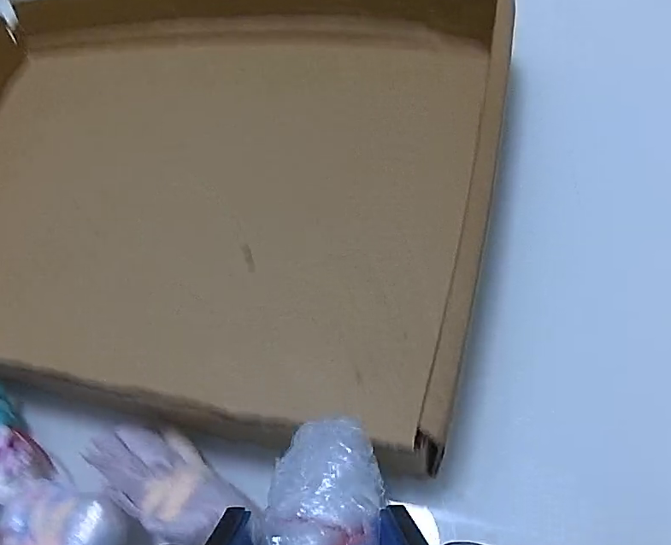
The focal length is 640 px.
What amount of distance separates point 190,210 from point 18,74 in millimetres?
217

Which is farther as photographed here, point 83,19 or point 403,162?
point 83,19

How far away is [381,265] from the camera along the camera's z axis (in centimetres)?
26.9

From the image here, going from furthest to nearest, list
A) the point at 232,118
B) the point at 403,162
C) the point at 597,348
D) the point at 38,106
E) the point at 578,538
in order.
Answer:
the point at 38,106 > the point at 232,118 > the point at 403,162 > the point at 597,348 > the point at 578,538

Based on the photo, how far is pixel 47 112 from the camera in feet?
1.207

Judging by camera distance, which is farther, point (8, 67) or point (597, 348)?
point (8, 67)

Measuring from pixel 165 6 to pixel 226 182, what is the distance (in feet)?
0.529

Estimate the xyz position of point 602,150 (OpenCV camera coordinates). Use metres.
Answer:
(0.129, -0.063, 0.288)

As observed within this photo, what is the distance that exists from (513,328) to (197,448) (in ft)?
0.444

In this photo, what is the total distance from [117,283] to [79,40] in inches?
8.63

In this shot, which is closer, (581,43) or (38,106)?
(581,43)

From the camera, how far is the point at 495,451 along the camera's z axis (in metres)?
0.226

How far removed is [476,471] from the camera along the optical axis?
0.223 metres

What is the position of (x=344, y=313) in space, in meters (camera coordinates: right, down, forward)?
(0.003, 0.017, 0.259)

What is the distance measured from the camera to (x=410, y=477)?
0.223 m

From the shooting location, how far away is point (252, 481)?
23.2 centimetres

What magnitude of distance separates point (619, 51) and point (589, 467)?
23.7 centimetres

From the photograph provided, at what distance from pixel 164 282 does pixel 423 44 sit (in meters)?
0.189

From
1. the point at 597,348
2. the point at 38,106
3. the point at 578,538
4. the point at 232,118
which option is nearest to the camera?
the point at 578,538

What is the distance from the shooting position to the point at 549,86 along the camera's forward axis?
0.314 m

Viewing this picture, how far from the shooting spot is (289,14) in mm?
364

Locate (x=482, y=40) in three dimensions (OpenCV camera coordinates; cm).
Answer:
(8.1, -13.1, 33.1)

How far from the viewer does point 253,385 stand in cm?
24.8
